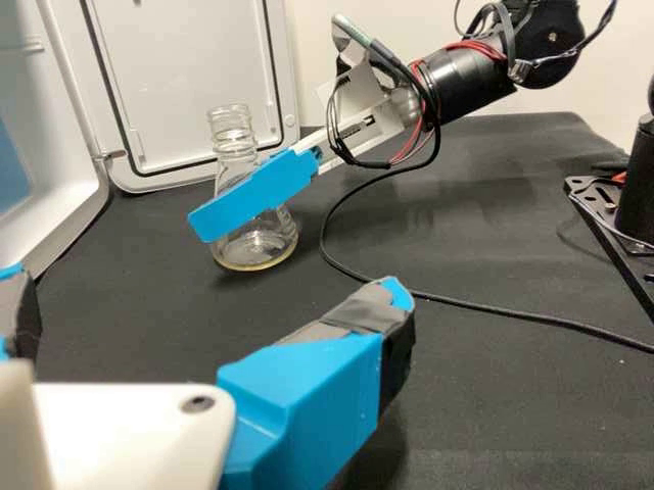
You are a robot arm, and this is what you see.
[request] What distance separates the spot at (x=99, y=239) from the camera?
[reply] 0.482 m.
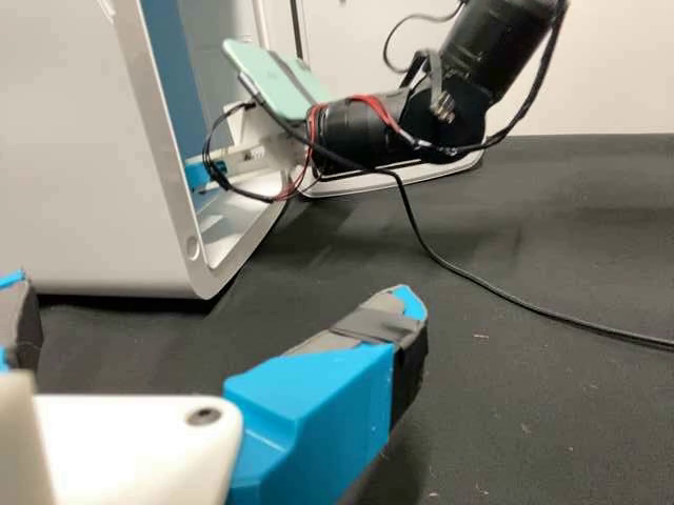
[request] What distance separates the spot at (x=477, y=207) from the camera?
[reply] 0.504 m.
